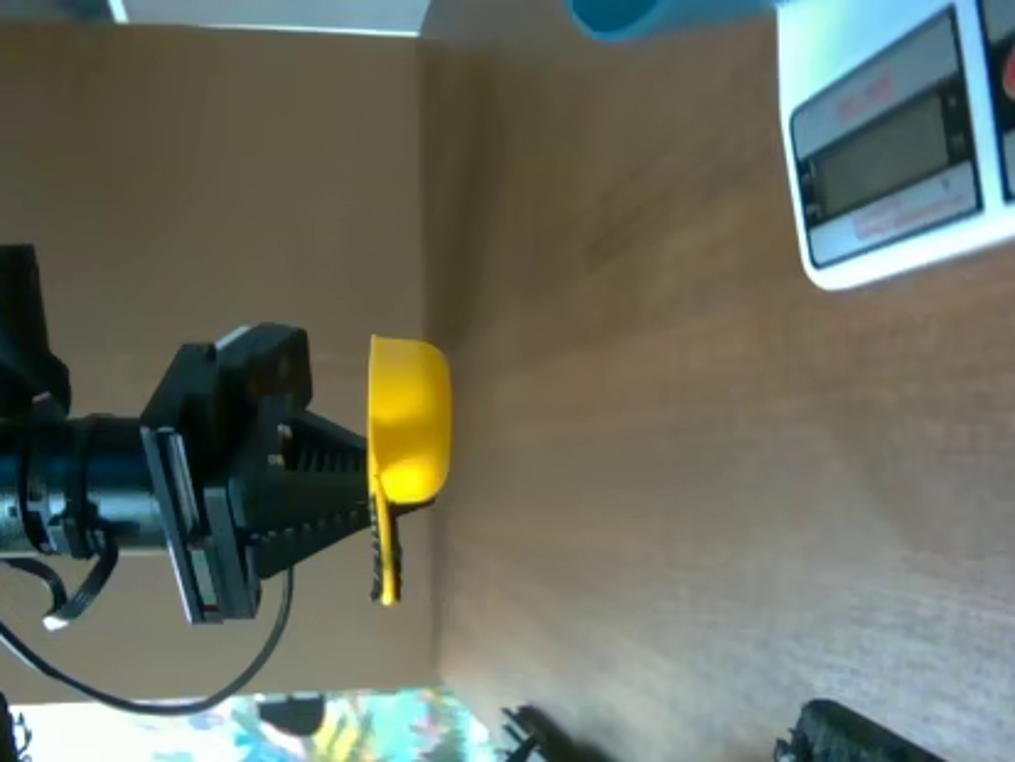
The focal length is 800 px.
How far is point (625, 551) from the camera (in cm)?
45.7
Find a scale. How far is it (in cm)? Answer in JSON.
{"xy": [991, 119], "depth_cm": 20.5}
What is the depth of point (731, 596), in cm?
35.5
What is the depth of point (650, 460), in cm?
42.7
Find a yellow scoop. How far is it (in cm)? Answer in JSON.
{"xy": [406, 372], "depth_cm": 29.4}
